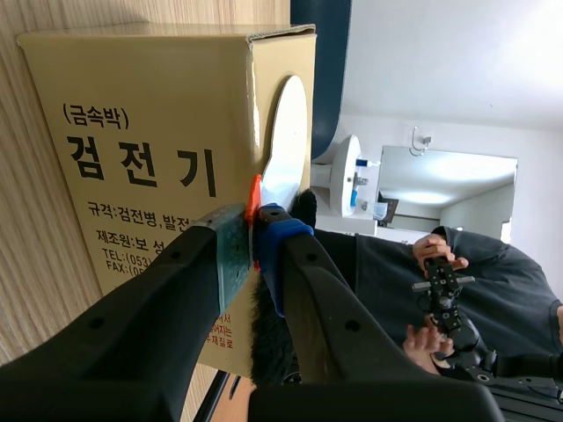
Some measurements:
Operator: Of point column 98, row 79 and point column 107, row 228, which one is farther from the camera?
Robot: Point column 107, row 228.
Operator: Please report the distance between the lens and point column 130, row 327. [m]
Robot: 0.063 meters.
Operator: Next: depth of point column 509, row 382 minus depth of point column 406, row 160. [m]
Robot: -1.938 meters.
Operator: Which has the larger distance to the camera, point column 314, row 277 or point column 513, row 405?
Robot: Point column 513, row 405.
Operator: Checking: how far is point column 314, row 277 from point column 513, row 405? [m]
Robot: 0.852 meters.
